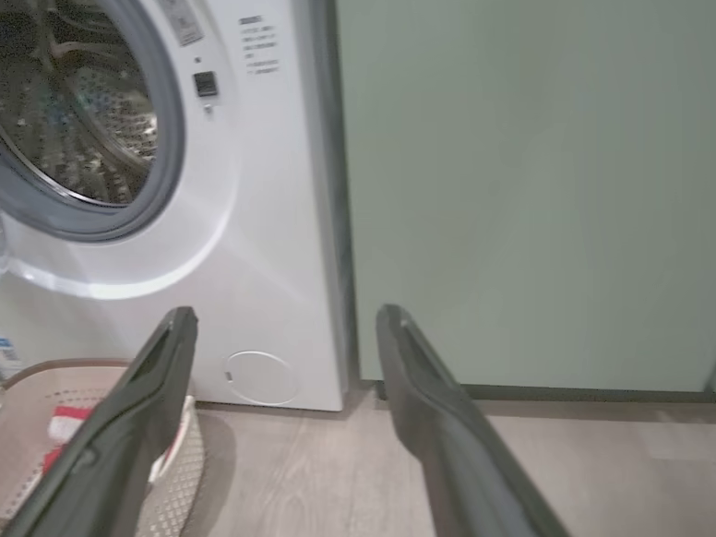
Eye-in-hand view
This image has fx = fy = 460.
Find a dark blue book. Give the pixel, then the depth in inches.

not in the image

depth from camera for the gasket
(Unit: inches) Leave out the unit.

19.0

